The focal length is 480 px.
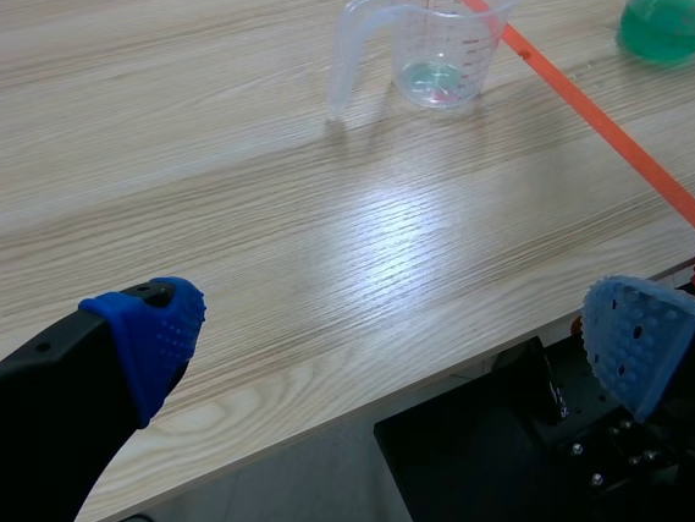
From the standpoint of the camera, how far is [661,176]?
0.350m

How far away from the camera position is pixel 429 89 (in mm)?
375

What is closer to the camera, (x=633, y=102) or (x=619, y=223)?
(x=619, y=223)

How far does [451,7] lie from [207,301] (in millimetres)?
370

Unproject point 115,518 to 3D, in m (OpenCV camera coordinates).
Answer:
(-0.115, 0.127, 0.232)

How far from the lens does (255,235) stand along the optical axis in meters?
0.320

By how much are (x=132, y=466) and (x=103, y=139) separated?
0.809 feet

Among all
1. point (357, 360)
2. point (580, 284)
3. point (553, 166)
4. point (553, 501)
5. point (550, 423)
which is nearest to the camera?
point (357, 360)

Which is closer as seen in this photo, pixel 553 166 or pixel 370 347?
pixel 370 347

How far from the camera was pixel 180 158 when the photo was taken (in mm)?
359

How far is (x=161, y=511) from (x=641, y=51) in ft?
3.137

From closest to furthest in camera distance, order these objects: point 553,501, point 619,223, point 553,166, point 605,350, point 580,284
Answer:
1. point 605,350
2. point 580,284
3. point 619,223
4. point 553,166
5. point 553,501

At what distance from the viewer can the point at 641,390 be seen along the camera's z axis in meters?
0.092

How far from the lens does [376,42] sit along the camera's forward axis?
441mm

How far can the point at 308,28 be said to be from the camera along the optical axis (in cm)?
45.1

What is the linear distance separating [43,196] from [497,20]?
334 mm

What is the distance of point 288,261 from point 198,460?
0.128 meters

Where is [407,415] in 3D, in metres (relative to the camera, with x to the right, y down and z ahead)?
(0.061, 0.158, 0.485)

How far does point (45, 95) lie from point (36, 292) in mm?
192

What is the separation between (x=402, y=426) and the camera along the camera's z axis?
48.0cm

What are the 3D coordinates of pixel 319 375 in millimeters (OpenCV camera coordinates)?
(-16, 64, 267)

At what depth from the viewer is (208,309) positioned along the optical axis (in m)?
0.289

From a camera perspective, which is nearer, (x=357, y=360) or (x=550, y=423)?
(x=357, y=360)
